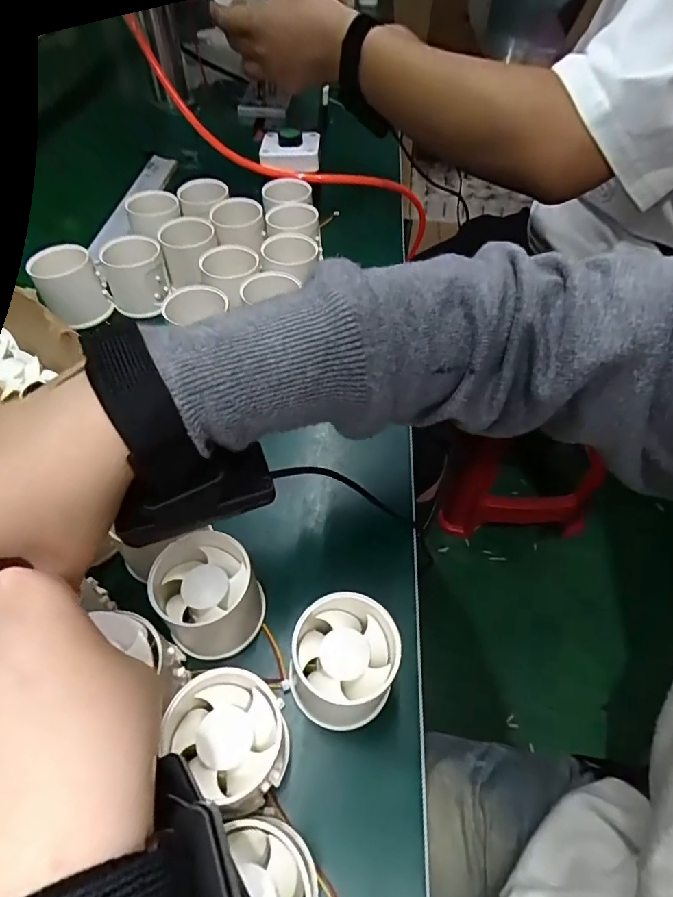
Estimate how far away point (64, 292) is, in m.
0.41
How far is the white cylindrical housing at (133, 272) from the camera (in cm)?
44.7
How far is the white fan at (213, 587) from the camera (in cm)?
27.3
